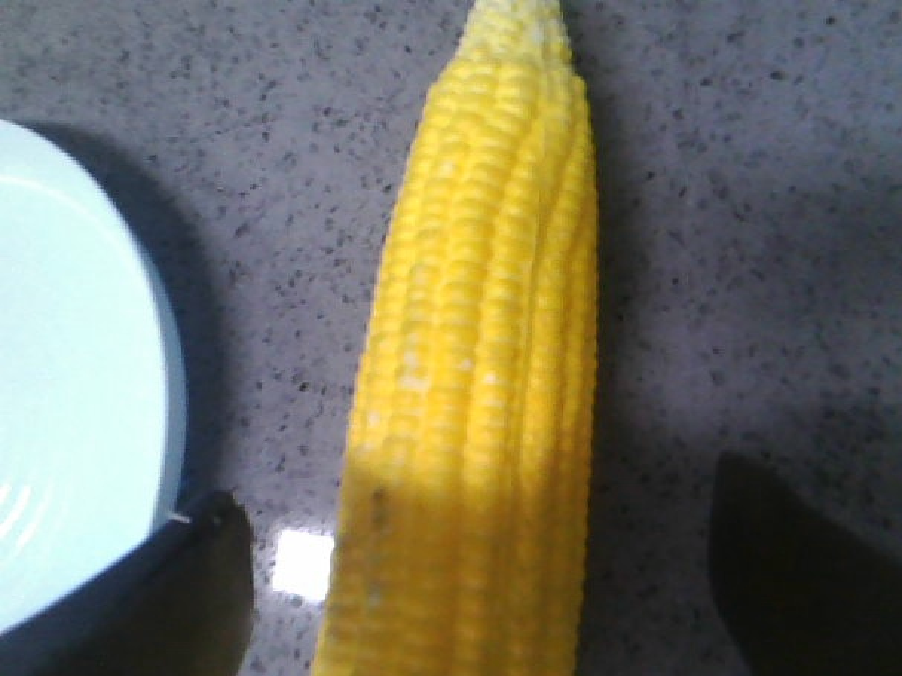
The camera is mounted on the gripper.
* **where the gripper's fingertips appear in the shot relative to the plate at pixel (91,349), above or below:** below
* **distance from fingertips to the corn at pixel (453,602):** 1.6 cm
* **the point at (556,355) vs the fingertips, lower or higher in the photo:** higher
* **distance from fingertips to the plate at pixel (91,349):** 14.7 cm
